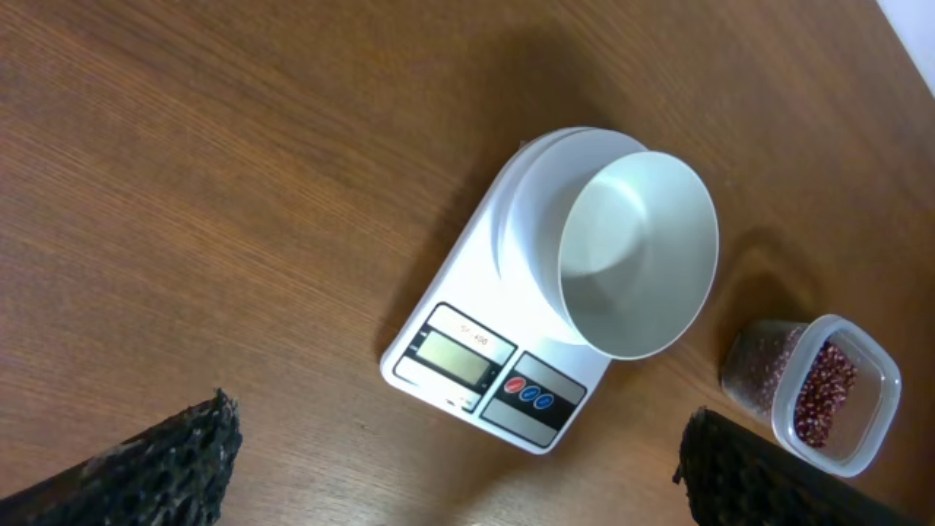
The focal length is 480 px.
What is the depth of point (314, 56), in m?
0.26
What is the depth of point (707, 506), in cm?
9.0
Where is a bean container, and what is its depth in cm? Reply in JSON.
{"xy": [775, 373], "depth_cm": 38.8}
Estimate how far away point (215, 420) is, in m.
0.09
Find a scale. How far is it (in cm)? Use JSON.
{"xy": [488, 357], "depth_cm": 31.4}
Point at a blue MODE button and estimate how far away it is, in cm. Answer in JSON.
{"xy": [528, 395], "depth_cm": 33.3}
